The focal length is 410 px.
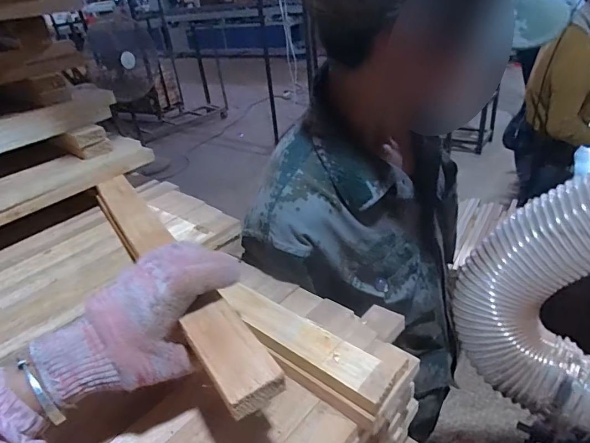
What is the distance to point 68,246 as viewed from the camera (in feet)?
1.750

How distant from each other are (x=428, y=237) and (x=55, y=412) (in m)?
0.497

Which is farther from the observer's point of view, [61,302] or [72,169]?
[72,169]

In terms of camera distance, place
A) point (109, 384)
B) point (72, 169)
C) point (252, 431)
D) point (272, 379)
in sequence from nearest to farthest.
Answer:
point (272, 379), point (109, 384), point (252, 431), point (72, 169)

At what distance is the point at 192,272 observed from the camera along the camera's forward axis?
13.06 inches

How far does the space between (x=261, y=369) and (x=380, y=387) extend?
122 millimetres

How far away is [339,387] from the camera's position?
36.3 cm

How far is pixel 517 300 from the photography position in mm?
634

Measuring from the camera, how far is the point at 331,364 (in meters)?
0.373

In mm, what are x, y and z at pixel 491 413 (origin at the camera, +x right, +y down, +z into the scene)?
(730, 713, 1527)

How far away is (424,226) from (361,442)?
0.324 metres

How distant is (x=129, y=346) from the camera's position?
32.3 centimetres

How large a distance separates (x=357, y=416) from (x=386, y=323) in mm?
149

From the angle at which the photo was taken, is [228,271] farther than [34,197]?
No

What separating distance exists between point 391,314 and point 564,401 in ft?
1.105

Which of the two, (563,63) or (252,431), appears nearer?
(252,431)

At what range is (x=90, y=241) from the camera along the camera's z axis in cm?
53.6

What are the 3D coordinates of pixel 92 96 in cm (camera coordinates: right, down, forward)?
(-31.0, -19.1, 62.8)

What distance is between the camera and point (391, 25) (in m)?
0.405

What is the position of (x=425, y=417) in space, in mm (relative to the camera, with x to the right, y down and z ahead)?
(239, 357, 748)

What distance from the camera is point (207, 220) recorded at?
1.818 ft

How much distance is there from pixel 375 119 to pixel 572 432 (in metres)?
0.551

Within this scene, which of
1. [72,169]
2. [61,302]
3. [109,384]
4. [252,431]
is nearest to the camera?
[109,384]
